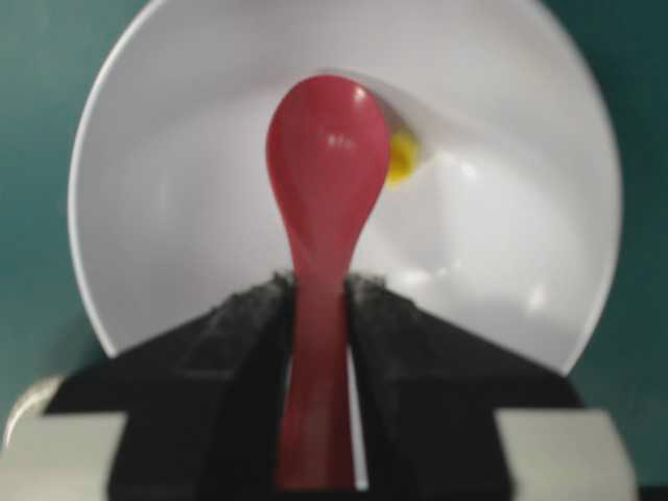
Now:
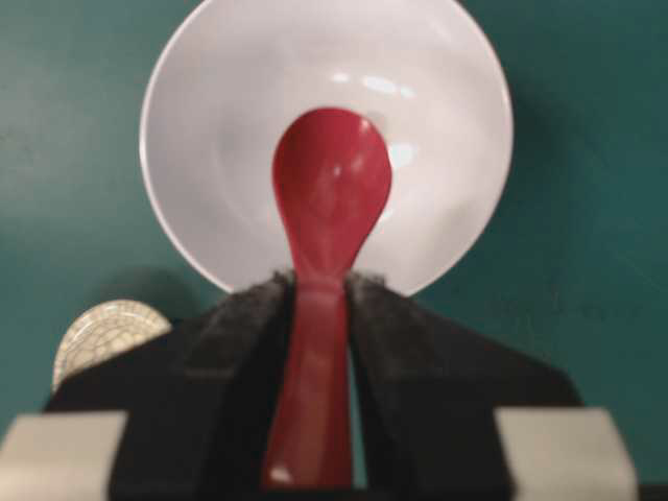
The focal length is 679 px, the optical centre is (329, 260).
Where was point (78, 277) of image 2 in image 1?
[29, 319]
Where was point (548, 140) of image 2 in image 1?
[657, 181]
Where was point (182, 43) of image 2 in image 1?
[114, 71]
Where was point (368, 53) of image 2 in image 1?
[403, 58]
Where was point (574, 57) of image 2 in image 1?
out of view
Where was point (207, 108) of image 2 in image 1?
[164, 147]
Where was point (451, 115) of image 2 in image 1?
[517, 171]
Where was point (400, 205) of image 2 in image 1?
[434, 278]
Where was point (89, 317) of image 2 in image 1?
[33, 398]
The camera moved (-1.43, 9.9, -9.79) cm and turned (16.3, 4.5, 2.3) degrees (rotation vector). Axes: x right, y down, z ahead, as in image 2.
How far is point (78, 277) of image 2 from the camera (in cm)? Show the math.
Same point in image 1: (29, 319)
Lens distortion: small
With the camera's turn undone = (29, 319) rotated by (-16.3, -4.5, -2.3) degrees = (-56, 546)
Shift in y = 546 - 277 = 269 px
Pixels from centre = 546 - 260 = 286 px
Depth = (focal length · move down - pixels from centre · move ahead) / shift = (679 · 9.9 - 286 · (-9.79)) / 269 = (6722.1 - (-2799.94)) / 269 = 9522.04 / 269 = 35.4 cm
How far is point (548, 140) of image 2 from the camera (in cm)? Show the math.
Same point in image 1: (657, 181)
Lens distortion: small
With the camera's turn undone = (657, 181) rotated by (-16.3, -4.5, -2.3) degrees = (595, 363)
Shift in y = 363 - 140 = 223 px
Pixels from centre = 363 - 260 = 103 px
Depth = (focal length · move down - pixels from centre · move ahead) / shift = (679 · 9.9 - 103 · (-9.79)) / 223 = (6722.1 - (-1008.37)) / 223 = 7730.47 / 223 = 34.7 cm
